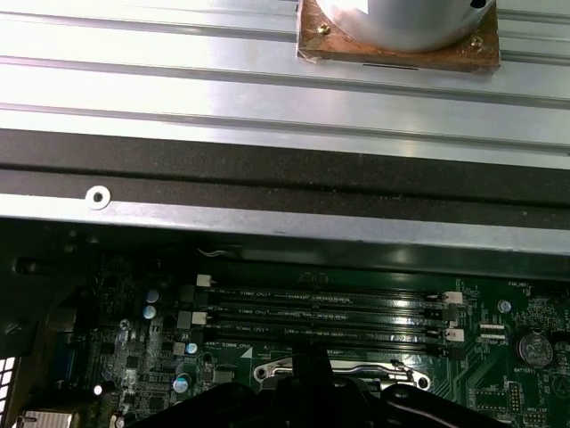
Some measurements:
Question: quick q: the case wall seen at [268, 170] under 5.6 cm from the cam?
1) Yes
2) No
Answer: 2)

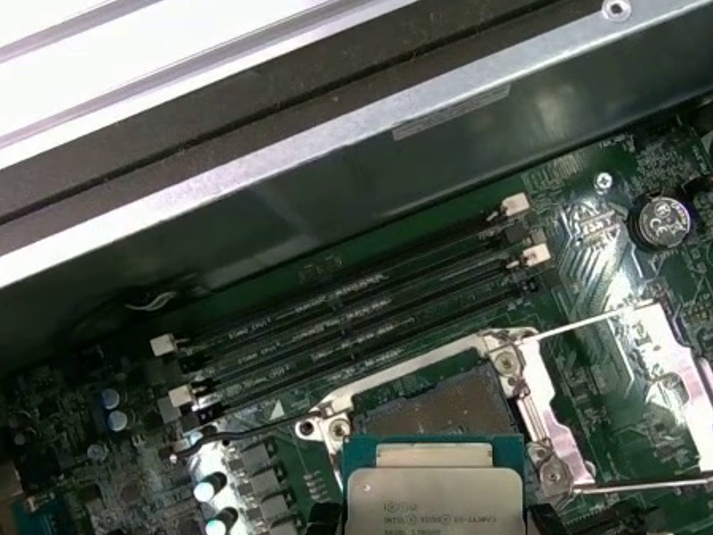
Question: quick q: pixel [169, 292] under 30 cm from the cam?
1) No
2) Yes
Answer: 2)

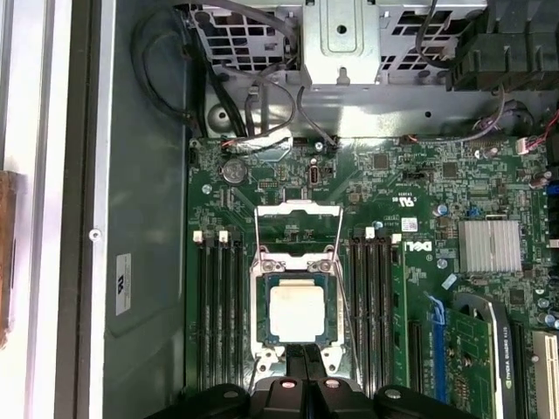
Question: quick q: pixel [114, 20] under 7 cm from the cam?
1) Yes
2) No
Answer: 2)

